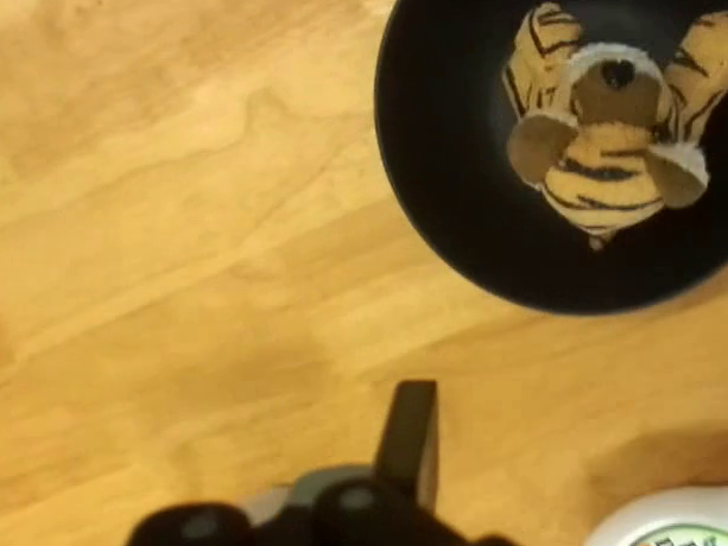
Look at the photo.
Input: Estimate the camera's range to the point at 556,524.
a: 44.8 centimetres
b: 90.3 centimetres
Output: a
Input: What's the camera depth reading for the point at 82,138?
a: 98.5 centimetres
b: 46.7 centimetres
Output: b
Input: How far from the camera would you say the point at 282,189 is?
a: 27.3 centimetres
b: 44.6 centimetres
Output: b
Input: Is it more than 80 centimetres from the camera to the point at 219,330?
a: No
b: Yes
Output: a
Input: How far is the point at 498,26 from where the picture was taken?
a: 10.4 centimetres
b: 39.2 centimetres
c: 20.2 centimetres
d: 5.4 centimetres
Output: b
